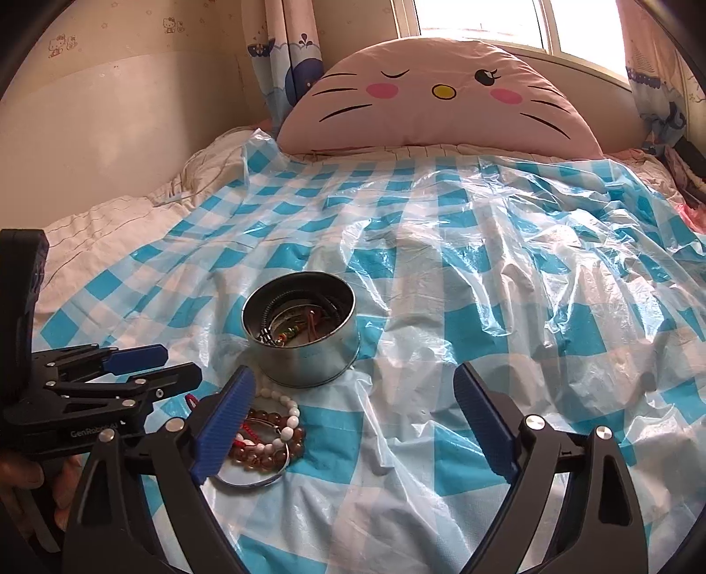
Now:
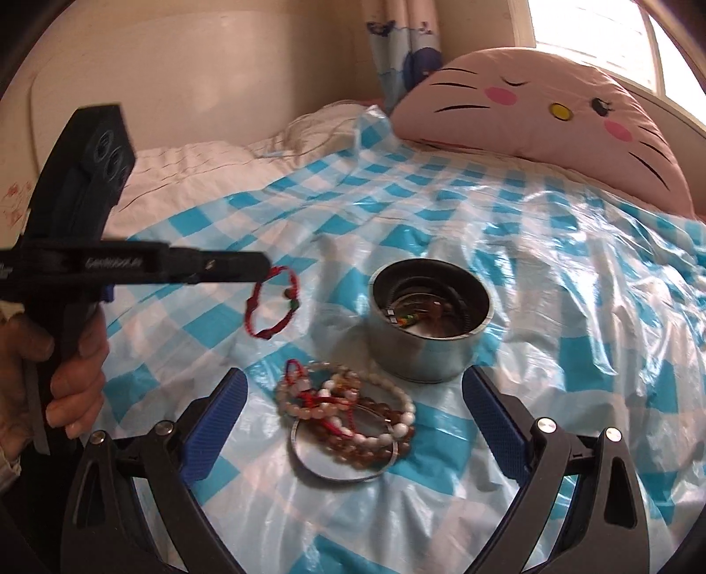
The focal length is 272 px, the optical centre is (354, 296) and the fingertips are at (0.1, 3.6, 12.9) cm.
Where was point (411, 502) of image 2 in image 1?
[310, 495]
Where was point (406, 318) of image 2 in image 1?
[287, 332]
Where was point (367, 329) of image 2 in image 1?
[253, 350]
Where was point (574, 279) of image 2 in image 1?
[459, 251]
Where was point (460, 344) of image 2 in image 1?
[330, 344]
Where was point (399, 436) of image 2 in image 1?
[287, 438]
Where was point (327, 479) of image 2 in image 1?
[238, 486]
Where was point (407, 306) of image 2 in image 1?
[287, 320]
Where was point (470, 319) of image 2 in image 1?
[340, 319]
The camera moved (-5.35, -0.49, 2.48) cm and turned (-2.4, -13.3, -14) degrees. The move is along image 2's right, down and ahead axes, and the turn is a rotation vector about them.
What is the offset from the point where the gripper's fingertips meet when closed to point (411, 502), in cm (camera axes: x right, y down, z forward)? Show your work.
Same point in image 1: (310, 495)
Lens distortion: too large to triangulate
Depth ≈ 11.4 cm
Right of the camera ≈ 3.1 cm
Down from the camera ≈ 11.2 cm
Offset = (right, down, depth) - fingertips = (3.1, 11.2, 11.4) - (0.1, 3.6, 12.9) = (3.0, 7.6, -1.5) cm
Is that point where the fingertips would close? no
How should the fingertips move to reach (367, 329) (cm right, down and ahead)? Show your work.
Same point in image 1: (253, 350)
Lens distortion: too large to triangulate
Depth ≈ 21.7 cm
Right of the camera = (x - centre x) × depth / focal length = (367 - 354) × 21.7 / 272 = 1.0 cm
Down from the camera = (y - centre y) × depth / focal length = (329 - 296) × 21.7 / 272 = 2.6 cm
Offset = (right, down, depth) - fingertips = (1.0, 2.6, 21.7) - (0.1, 3.6, 12.9) = (0.9, -1.0, 8.8) cm
Is that point where the fingertips would close? no
